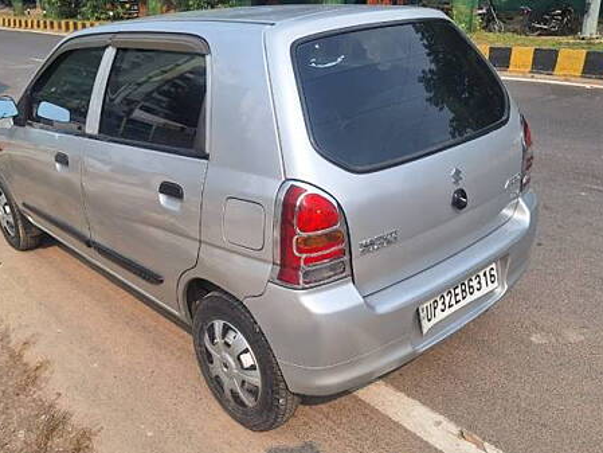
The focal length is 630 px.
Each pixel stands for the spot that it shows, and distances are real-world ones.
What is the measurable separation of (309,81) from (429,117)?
22.3 inches

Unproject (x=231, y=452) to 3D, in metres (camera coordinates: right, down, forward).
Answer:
(-0.29, 0.93, 2.58)

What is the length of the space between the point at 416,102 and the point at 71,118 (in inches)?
74.8

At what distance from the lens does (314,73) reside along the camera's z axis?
238cm

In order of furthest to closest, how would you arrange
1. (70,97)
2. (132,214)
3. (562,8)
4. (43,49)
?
(43,49) > (562,8) > (70,97) > (132,214)

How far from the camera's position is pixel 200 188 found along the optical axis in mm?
2500

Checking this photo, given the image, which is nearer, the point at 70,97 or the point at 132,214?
the point at 132,214

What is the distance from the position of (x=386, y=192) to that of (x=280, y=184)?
40 centimetres

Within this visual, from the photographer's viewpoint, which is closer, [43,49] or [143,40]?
[143,40]

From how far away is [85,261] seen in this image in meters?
4.23

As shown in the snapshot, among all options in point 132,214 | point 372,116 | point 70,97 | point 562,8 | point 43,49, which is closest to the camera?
point 372,116

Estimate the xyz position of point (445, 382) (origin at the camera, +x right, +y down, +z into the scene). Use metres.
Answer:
(0.67, 0.72, 2.91)

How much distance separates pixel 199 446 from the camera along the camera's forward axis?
262 cm

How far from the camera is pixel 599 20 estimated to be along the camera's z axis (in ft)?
52.4

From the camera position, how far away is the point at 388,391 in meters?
2.88

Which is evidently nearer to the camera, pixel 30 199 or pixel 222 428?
pixel 222 428

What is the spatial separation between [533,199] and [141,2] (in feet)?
83.5

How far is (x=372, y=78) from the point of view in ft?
8.24

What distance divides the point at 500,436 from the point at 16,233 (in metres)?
3.56

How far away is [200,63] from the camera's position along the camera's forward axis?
8.55 feet

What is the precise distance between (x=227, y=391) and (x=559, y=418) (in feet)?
4.63

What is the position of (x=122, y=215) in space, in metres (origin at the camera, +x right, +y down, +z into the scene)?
(-0.86, -0.05, 3.01)

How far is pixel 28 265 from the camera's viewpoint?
4.42 meters
